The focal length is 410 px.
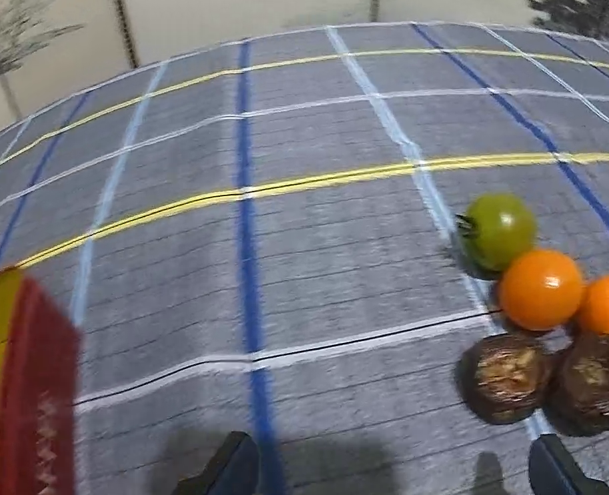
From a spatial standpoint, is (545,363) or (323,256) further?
(323,256)

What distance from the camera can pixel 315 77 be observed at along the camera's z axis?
0.36 metres

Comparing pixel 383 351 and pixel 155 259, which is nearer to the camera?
pixel 383 351

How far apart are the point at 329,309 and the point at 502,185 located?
0.14m

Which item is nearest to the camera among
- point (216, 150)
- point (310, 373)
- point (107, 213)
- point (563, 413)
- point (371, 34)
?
point (563, 413)

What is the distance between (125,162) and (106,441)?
21.7 cm

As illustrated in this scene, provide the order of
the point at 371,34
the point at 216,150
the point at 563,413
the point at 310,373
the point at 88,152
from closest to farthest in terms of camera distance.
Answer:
1. the point at 563,413
2. the point at 310,373
3. the point at 216,150
4. the point at 88,152
5. the point at 371,34

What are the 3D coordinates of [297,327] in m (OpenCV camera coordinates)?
(-0.003, 0.034, 0.175)

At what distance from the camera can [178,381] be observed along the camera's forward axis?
161mm

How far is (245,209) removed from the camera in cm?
23.3

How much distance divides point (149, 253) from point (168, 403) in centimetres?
9.4

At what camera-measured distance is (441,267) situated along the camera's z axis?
0.19 metres

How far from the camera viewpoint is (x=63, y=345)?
171 millimetres

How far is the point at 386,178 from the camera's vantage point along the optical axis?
23.8cm

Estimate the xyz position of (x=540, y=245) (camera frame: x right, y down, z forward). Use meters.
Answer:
(0.122, -0.005, 0.190)

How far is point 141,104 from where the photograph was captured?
0.38m

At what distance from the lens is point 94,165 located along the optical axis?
308 mm

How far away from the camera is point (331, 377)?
15.6cm

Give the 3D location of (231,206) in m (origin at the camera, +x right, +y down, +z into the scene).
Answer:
(-0.043, -0.025, 0.237)

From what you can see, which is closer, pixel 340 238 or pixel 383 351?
pixel 383 351

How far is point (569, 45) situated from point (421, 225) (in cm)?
47.6

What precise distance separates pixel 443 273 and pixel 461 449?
8.4cm

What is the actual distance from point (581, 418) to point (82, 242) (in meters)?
0.28
